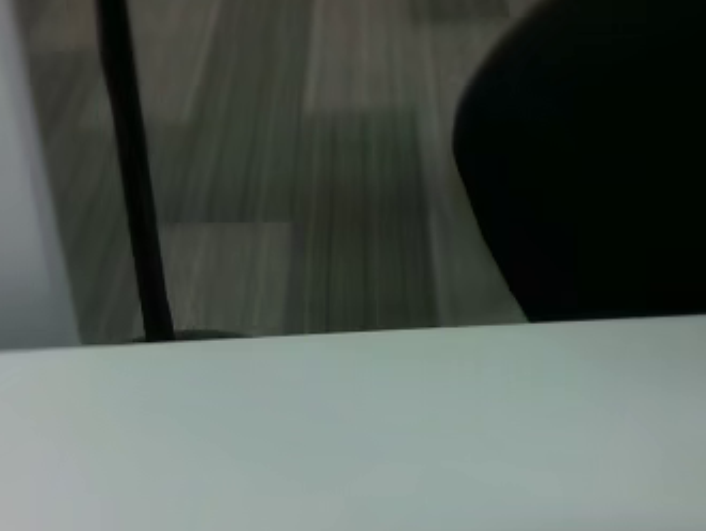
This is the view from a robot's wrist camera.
What distance is there between the surface at [249, 461] and the surface at [619, 489]? Answer in meters. Round it. About 0.15m.
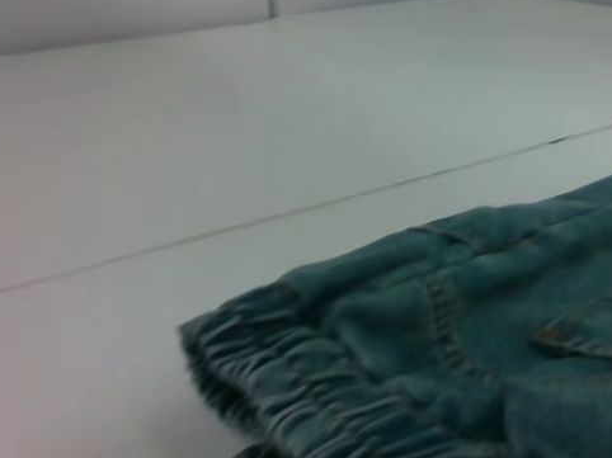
What distance is there between the surface at [94, 269] and the surface at [370, 209]? Answer in meters. Round it. About 0.16m.
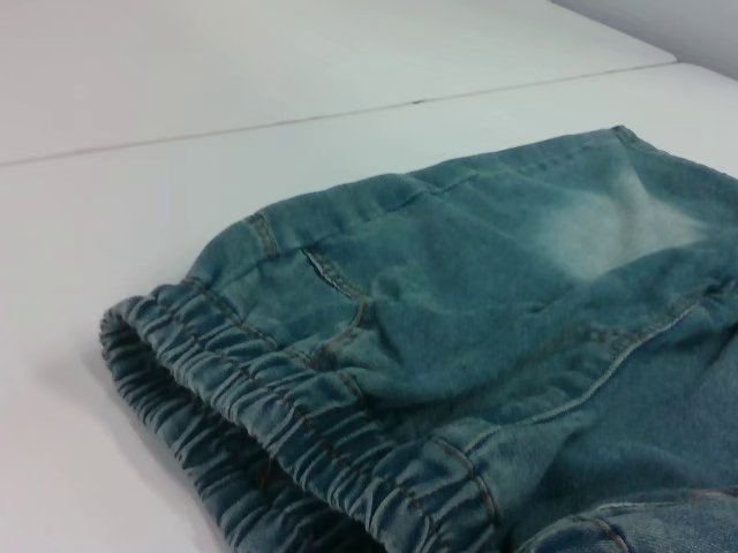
What distance is there between the surface at [688, 308] and the slit pocket at pixel [334, 274]? Answer in meters. Round it. About 0.20m.
